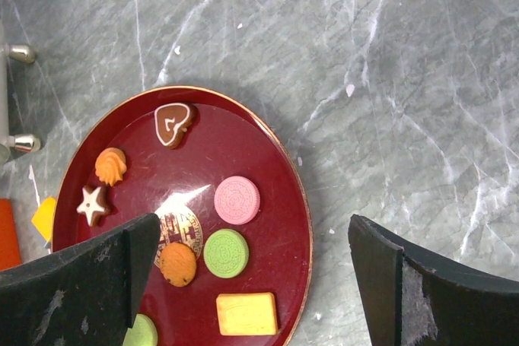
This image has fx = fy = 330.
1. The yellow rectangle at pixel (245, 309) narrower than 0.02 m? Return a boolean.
false
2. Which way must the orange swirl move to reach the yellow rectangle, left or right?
right
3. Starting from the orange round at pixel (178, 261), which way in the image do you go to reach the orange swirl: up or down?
up
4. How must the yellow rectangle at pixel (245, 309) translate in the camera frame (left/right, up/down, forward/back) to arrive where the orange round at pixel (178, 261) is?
0.069 m left, 0.034 m up and 0.034 m forward
